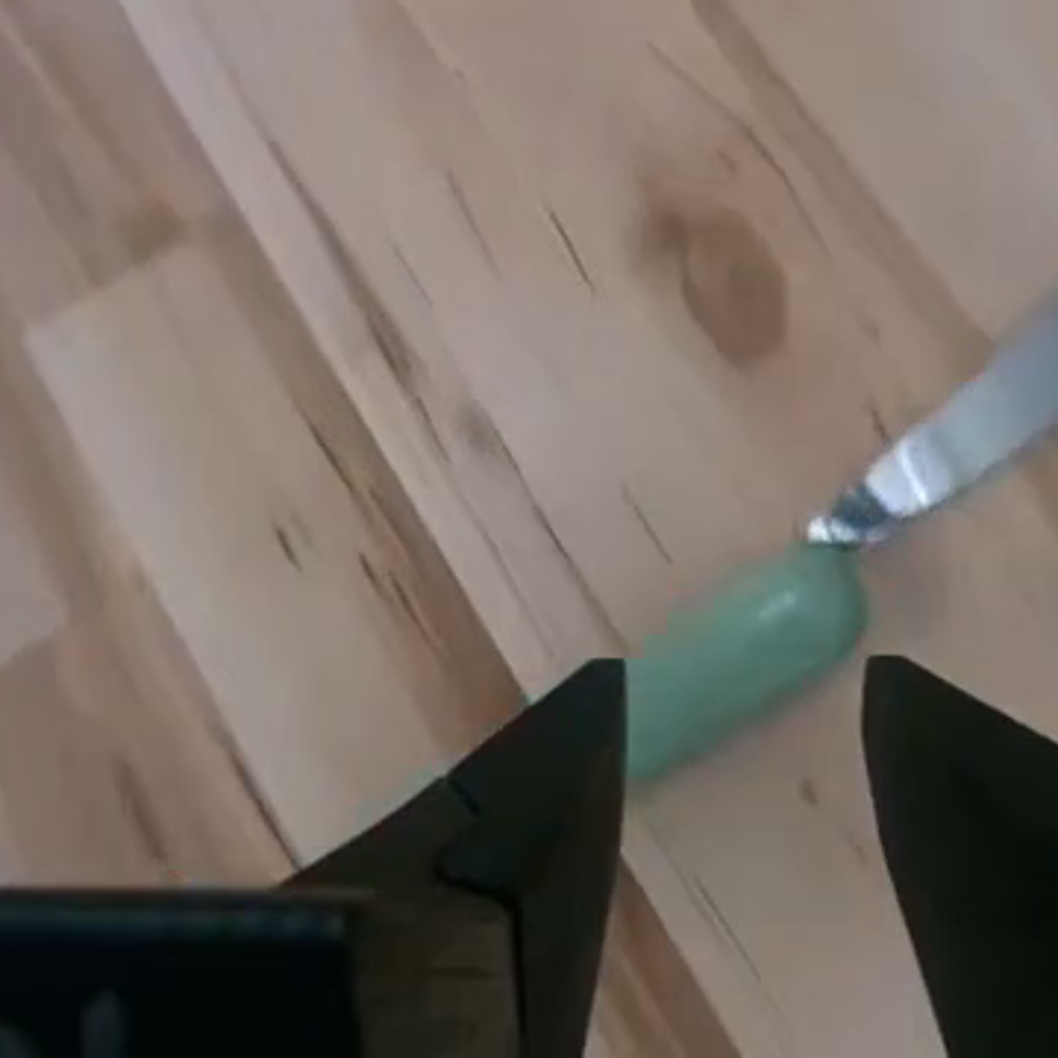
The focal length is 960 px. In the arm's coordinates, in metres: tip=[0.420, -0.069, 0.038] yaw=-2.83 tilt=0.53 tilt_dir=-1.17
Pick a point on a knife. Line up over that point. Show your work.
Knife: pixel (1021, 365)
Spot straight below the gripper: (754, 705)
Error right in the picture ≈ 0.047 m
Error up in the picture ≈ 0.056 m
Picture right, in the arm's axes = (cos(yaw), sin(yaw)) = (cos(-2.83), sin(-2.83)) = (-0.952, -0.307)
Picture up, in the arm's axes = (-sin(yaw), cos(yaw)) = (0.307, -0.952)
Move = error right × picture right + error up × picture up = 0.047 × (-0.952, -0.307) + 0.056 × (0.307, -0.952) = (-0.028, -0.068) m
Goal = tip + move = (0.420, -0.069) + (-0.028, -0.068) = (0.392, -0.137) m
Length of the move = √((-0.028)² + (-0.068)²) = 0.074 m
Lined up to begin with (within 0.02 m)? 0.074 ≥ 0.02, so no
